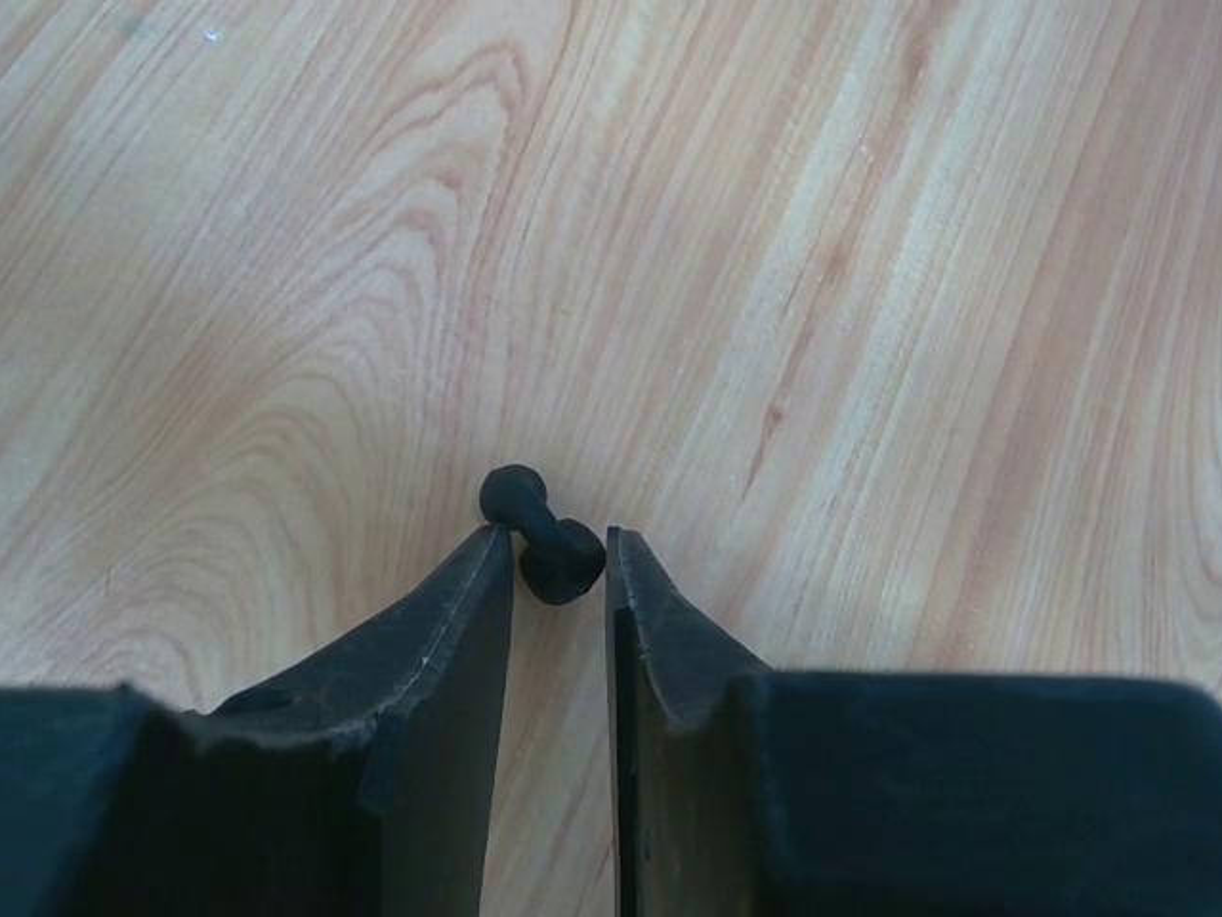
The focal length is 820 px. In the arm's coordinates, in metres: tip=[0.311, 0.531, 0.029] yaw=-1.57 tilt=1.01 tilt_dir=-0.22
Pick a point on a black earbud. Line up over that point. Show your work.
Black earbud: at (560, 562)
Where the gripper would land: (546, 552)
Offset right in the image ≈ 0.003 m
Offset up in the image ≈ -0.002 m
Image right, in the arm's axes = (cos(yaw), sin(yaw)) = (cos(-1.57), sin(-1.57)) = (0.001, -1.000)
Image up, in the arm's axes = (-sin(yaw), cos(yaw)) = (1.000, 0.001)
Move = offset right × image right + offset up × image up = 0.003 × (0.001, -1.000) + (-0.002) × (1.000, 0.001) = (-0.002, -0.003) m
Target = tip + move = (0.311, 0.531) + (-0.002, -0.003) = (0.309, 0.528) m
Distance to move = √((-0.002)² + (-0.003)²) = 0.004 m
Already lined up (within 0.02 m)? 0.004 < 0.02, so yes
